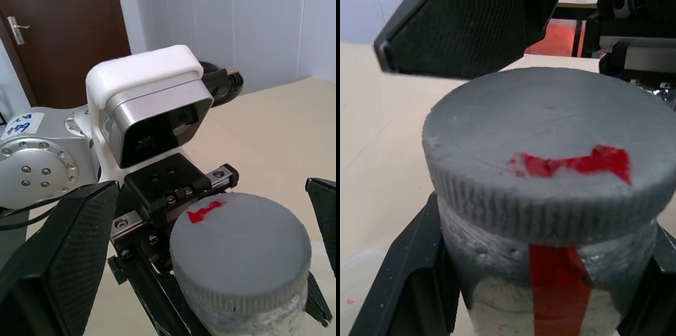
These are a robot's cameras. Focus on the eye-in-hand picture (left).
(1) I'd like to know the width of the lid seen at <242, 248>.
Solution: About 4.4 cm, judging by the image.
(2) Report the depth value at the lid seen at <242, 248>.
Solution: 8.4 cm.
